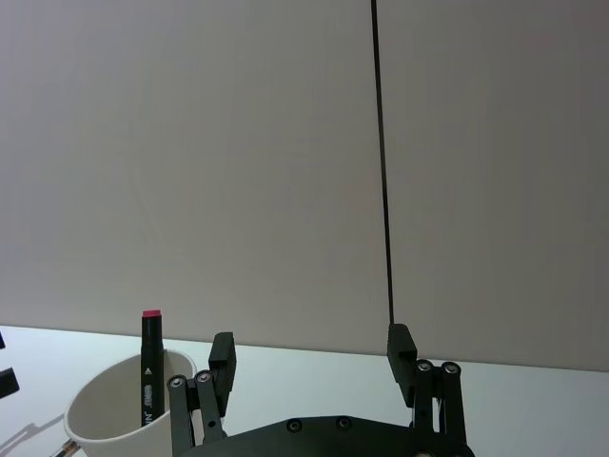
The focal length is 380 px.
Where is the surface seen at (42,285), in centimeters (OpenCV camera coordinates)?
(-40.0, 8.7, 57.2)

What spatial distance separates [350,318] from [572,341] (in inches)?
8.64

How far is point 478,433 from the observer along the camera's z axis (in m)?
0.329

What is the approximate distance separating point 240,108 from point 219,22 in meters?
0.078

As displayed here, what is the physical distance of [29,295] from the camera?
59.1 centimetres

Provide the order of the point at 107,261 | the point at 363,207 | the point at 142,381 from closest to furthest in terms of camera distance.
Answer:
the point at 142,381, the point at 363,207, the point at 107,261

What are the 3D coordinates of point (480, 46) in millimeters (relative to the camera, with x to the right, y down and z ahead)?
(141, -145, 294)

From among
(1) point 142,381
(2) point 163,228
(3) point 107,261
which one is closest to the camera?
(1) point 142,381

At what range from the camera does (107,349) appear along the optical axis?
1.740 feet

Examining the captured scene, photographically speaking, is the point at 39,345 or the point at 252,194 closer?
the point at 252,194

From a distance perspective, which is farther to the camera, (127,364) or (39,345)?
(39,345)

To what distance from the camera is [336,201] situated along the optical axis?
0.381 metres

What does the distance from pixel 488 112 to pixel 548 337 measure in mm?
231

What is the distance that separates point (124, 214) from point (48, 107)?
0.152 meters

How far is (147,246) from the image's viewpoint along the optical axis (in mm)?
480

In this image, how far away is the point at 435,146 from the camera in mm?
332

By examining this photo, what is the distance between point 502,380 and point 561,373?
0.191ft

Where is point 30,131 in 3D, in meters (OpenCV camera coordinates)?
(-0.338, -0.121, 0.463)

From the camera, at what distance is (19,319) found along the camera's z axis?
0.624m

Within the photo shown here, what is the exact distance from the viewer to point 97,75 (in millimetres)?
406

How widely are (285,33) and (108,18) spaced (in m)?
0.191

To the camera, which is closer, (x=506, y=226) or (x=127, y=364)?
(x=127, y=364)

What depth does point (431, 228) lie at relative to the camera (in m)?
0.362
